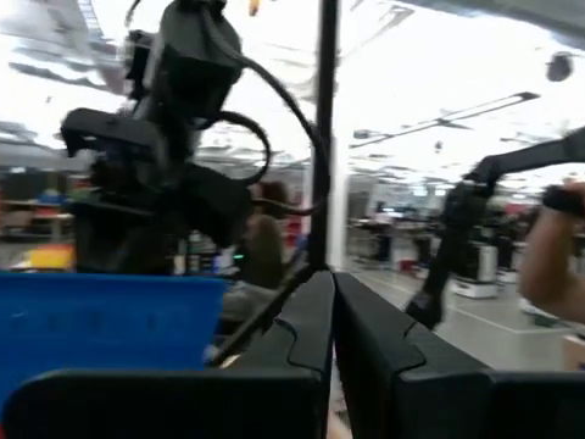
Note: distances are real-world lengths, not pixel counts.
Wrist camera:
line length pixel (x=350, y=285) to pixel (x=475, y=348) ... 4124mm.
more distant of pixel (x=407, y=342) / pixel (x=350, y=285) ... Pixel (x=350, y=285).
less depth (pixel (x=475, y=348) vs pixel (x=250, y=362)) ... Pixel (x=250, y=362).
camera depth of pixel (x=356, y=354) ... 75mm.
